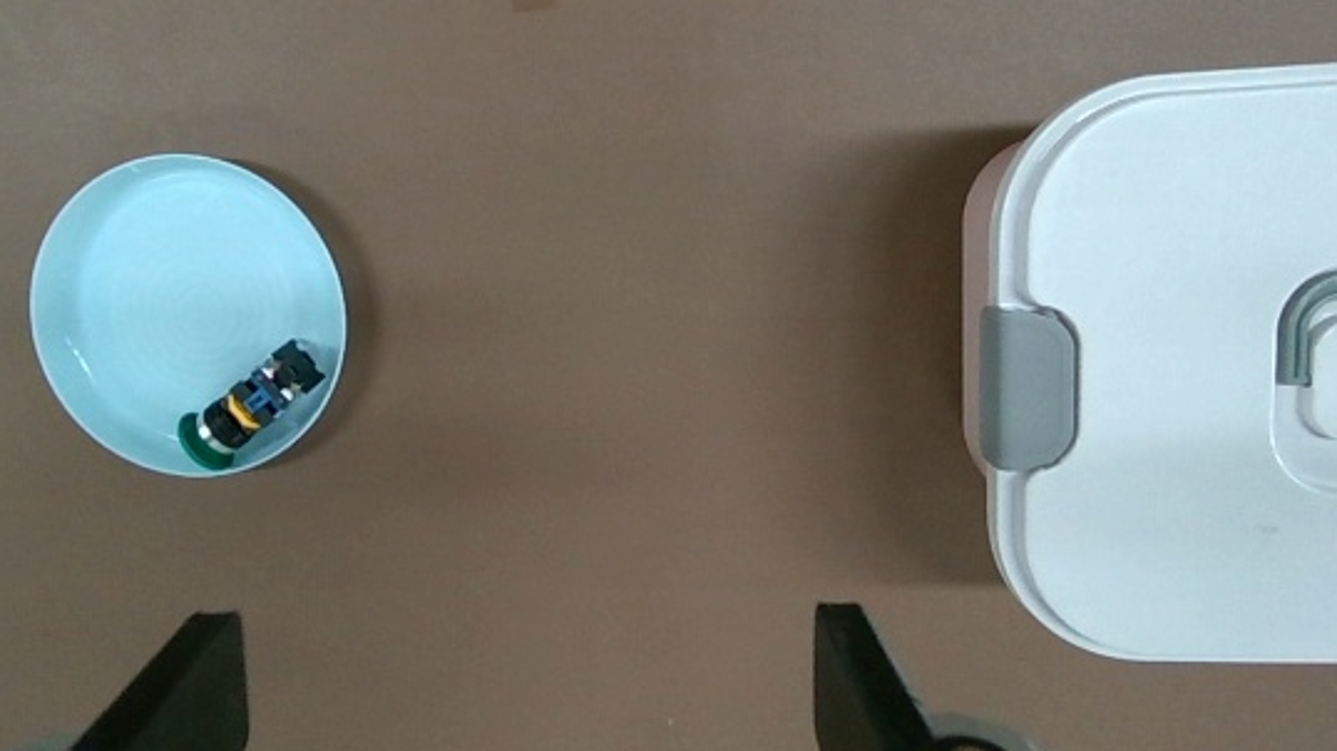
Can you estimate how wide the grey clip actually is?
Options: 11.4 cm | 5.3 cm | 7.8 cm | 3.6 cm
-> 3.6 cm
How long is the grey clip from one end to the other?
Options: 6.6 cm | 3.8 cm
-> 6.6 cm
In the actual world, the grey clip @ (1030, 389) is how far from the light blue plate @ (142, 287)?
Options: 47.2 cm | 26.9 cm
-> 47.2 cm
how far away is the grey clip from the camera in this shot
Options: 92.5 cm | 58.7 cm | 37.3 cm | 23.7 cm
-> 37.3 cm
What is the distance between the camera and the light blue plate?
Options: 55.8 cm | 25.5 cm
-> 55.8 cm
